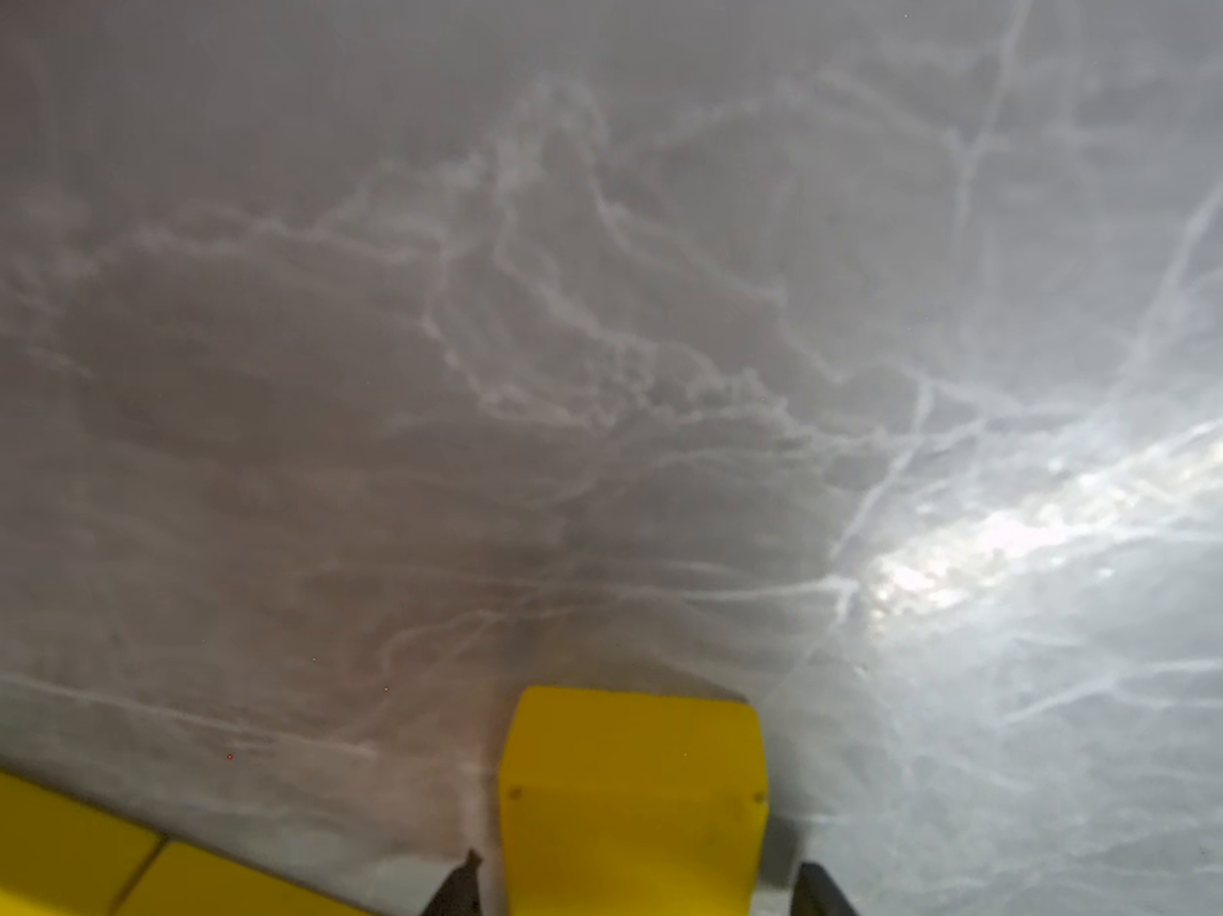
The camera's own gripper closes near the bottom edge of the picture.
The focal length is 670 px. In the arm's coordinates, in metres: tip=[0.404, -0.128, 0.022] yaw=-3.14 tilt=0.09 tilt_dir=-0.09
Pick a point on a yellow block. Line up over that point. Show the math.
Yellow block: pixel (633, 897)
Going straight down, the gripper lands at: (641, 902)
Error right in the image ≈ -0.001 m
Error up in the image ≈ 0.012 m
Image right, in the arm's axes = (cos(yaw), sin(yaw)) = (cos(-3.14), sin(-3.14)) = (-1.000, -0.002)
Image up, in the arm's axes = (-sin(yaw), cos(yaw)) = (0.002, -1.000)
Move = error right × image right + error up × image up = -0.001 × (-1.000, -0.002) + 0.012 × (0.002, -1.000) = (0.001, -0.012) m
Target = tip + move = (0.404, -0.128) + (0.001, -0.012) = (0.405, -0.140) m
Distance to move = √(0.001² + (-0.012)²) = 0.012 m
Lined up to begin with (within 0.02 m)? 0.012 < 0.02, so yes
